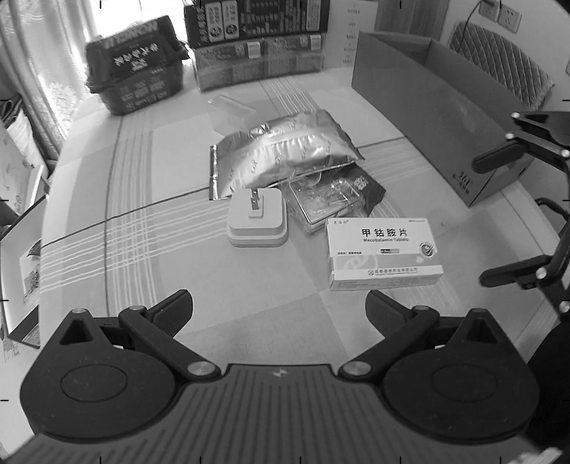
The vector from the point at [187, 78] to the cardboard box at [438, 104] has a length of 50.0 cm.
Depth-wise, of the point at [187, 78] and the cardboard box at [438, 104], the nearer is the cardboard box at [438, 104].
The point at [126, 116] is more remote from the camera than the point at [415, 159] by 6.3 cm.
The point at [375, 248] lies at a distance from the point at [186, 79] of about 52.0 cm.
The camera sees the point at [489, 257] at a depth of 27.1 cm.
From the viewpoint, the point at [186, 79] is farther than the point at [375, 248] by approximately 24.4 cm.
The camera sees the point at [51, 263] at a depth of 26.0 cm.
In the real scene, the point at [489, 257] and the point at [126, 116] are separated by 65.6 cm, point to point.
